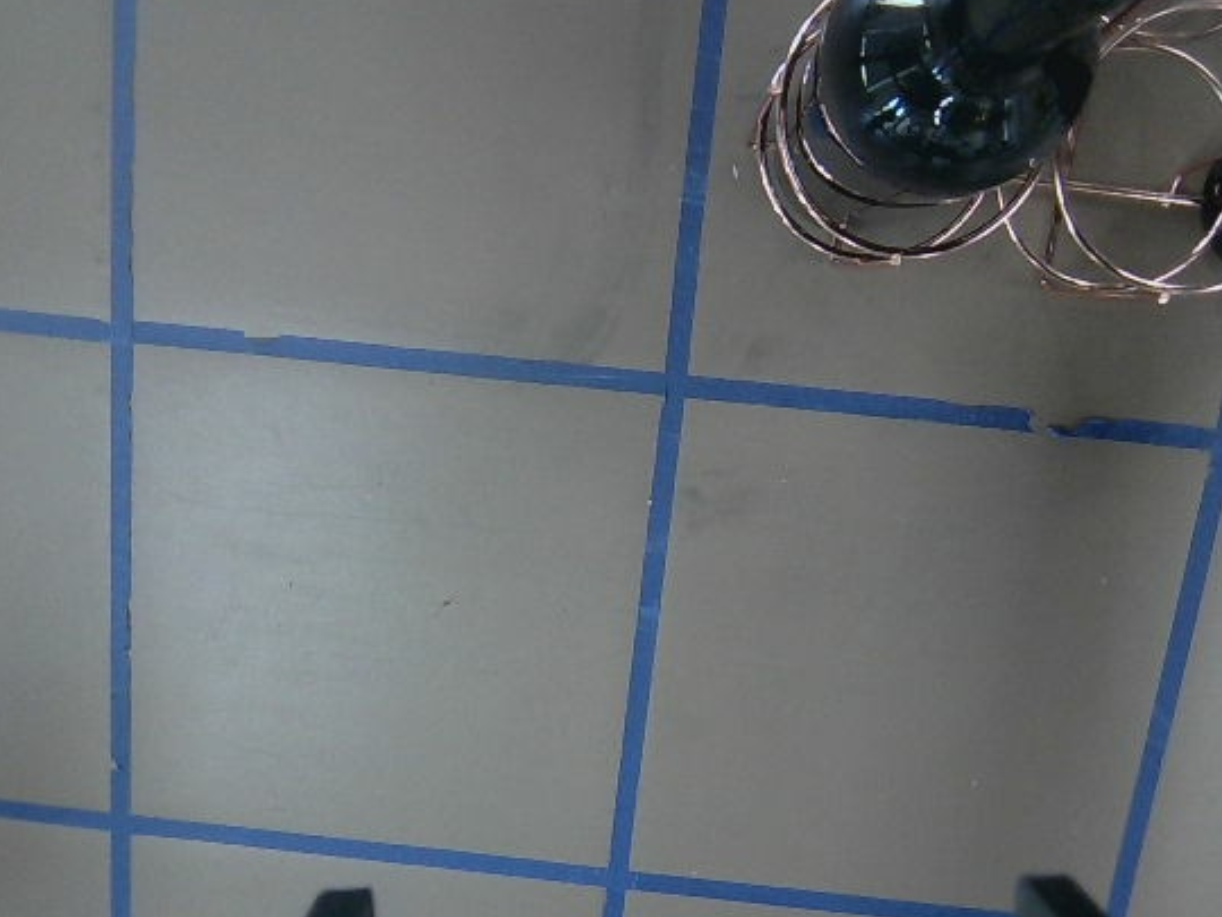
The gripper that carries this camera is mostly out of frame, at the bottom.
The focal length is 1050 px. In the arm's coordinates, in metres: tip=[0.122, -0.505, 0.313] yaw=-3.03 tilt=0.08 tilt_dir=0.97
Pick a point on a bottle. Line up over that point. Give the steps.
Bottle: at (956, 78)
Where the gripper would land: (677, 539)
Error right in the image ≈ 0.067 m
Error up in the image ≈ 0.148 m
Image right, in the arm's axes = (cos(yaw), sin(yaw)) = (cos(-3.03), sin(-3.03)) = (-0.994, -0.111)
Image up, in the arm's axes = (-sin(yaw), cos(yaw)) = (0.111, -0.994)
Move = error right · image right + error up · image up = 0.067 · (-0.994, -0.111) + 0.148 · (0.111, -0.994) = (-0.050, -0.155) m
Target = tip + move = (0.122, -0.505) + (-0.050, -0.155) = (0.072, -0.660) m
Length of the move = √((-0.050)² + (-0.155)²) = 0.163 m
Lined up before moving (within 0.02 m)? 0.163 ≥ 0.02, so no
